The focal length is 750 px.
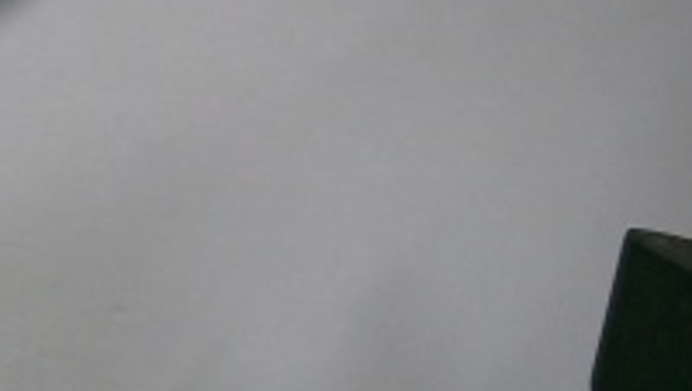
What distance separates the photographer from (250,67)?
0.655 feet

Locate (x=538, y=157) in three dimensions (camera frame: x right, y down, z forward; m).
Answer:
(0.043, -0.008, 0.189)

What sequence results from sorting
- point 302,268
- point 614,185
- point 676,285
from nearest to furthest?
1. point 676,285
2. point 302,268
3. point 614,185

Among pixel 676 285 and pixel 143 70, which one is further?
pixel 143 70

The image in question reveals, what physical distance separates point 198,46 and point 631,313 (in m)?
0.14

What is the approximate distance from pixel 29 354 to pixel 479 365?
0.296ft

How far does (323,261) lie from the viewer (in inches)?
6.46

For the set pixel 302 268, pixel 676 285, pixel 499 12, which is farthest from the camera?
pixel 499 12

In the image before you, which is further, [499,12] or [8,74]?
[499,12]

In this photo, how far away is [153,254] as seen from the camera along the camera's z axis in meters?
0.16

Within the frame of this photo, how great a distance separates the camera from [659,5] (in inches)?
8.98

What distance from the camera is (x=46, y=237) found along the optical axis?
0.527ft

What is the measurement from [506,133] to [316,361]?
7.8 cm

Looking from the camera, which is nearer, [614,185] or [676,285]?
[676,285]

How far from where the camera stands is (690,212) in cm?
18.3

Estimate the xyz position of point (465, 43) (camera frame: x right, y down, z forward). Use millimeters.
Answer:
(30, -39, 212)

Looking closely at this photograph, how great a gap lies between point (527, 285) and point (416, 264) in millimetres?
23

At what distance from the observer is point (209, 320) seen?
15.2cm

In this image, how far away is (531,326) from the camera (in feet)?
0.52

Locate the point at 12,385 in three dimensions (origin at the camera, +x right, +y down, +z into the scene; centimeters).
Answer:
(-6.6, 3.8, 13.7)

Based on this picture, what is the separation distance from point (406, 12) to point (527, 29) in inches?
1.26

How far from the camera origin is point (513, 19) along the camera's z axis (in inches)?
8.65

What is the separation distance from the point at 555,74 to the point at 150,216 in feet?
0.36
